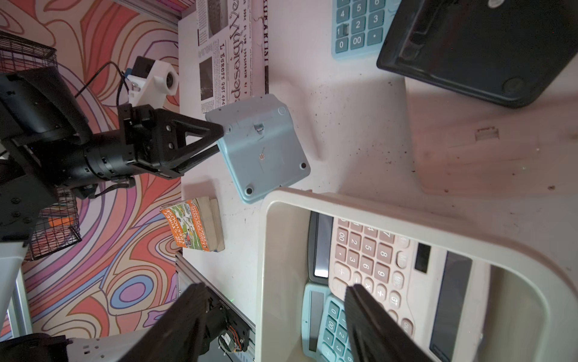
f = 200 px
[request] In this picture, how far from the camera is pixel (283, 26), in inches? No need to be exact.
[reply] About 14 inches
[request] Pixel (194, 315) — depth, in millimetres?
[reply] About 74 millimetres
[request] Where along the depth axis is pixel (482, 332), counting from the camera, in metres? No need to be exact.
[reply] About 0.16 metres
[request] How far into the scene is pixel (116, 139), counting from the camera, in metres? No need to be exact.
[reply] About 0.24 metres
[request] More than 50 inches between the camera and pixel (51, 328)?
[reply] No
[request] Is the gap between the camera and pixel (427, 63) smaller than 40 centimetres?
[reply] Yes
